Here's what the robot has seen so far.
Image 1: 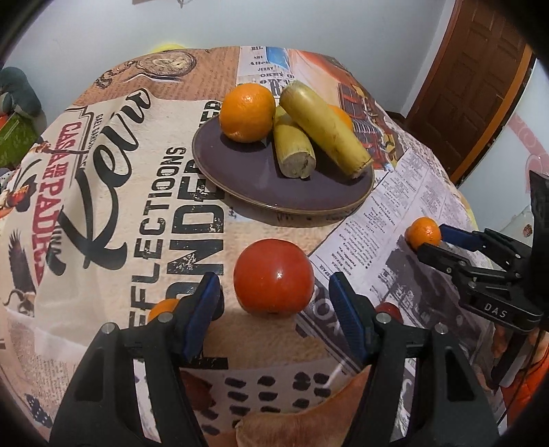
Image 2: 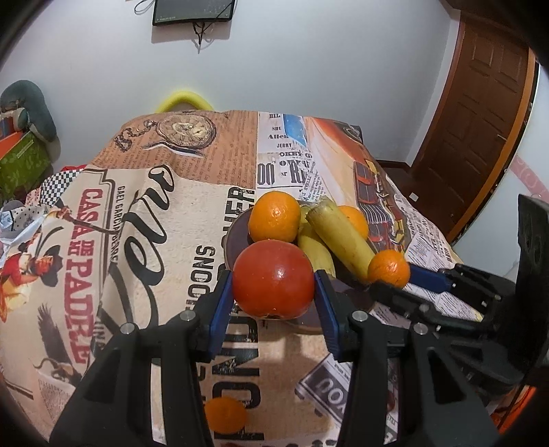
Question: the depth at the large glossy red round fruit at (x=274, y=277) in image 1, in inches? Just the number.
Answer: 4.1

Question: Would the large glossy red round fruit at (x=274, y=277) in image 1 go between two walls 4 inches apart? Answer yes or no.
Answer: yes

